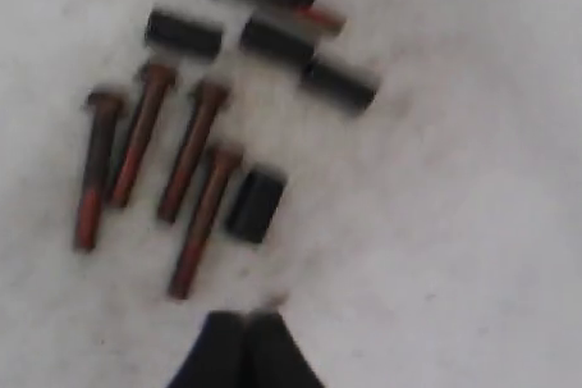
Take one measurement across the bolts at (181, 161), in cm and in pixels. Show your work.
Physical size ≈ 6.3 cm
Edge pixels: (158, 217), (215, 83)
Apparent size = sqrt((215 - 158)^2 + (217 - 83)^2) = 146 px
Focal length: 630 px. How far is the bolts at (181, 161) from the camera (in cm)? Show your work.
Depth = focal length * physical size / apparent size = 630 * 6.3 / 146 = 27.2 cm
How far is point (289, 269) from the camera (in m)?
0.274
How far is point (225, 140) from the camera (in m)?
0.275
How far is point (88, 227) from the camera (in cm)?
25.2
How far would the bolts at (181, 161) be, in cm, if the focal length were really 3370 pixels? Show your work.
Depth = focal length * physical size / apparent size = 3370 * 6.3 / 146 = 145.4 cm
